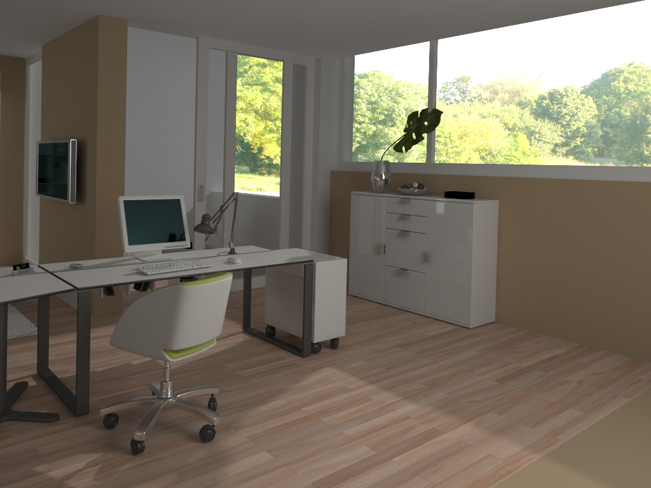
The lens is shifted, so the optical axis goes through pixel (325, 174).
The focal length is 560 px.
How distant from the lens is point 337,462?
2.58m

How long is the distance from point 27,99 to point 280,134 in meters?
3.36

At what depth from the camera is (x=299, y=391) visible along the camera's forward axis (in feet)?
11.1

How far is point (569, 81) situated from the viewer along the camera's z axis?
461cm

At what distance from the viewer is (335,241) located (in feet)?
21.7

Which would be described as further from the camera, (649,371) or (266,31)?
(266,31)

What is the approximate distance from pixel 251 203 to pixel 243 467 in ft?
12.3

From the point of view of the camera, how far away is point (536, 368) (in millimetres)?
3866

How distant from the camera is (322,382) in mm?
3515

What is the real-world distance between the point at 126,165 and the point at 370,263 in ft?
13.7

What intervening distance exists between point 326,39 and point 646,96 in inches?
113

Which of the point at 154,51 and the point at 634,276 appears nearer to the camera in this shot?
the point at 634,276

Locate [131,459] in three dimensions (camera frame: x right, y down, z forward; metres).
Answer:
(-0.89, 1.30, 2.56)

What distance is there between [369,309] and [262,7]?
2916 mm

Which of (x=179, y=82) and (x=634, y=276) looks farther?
(x=179, y=82)

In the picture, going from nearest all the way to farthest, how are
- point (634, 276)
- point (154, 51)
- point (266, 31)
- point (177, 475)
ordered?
point (177, 475) < point (634, 276) < point (266, 31) < point (154, 51)

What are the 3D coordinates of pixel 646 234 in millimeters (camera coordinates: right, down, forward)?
(2329, 435, 4063)

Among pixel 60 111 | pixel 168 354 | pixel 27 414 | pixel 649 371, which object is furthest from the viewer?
pixel 60 111

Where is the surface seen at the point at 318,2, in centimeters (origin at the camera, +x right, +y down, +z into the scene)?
(-6, -134, 433)

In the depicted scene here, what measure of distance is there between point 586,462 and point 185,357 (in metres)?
1.97

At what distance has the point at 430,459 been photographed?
8.62 ft

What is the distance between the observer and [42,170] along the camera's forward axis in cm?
576

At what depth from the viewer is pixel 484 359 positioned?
401 centimetres
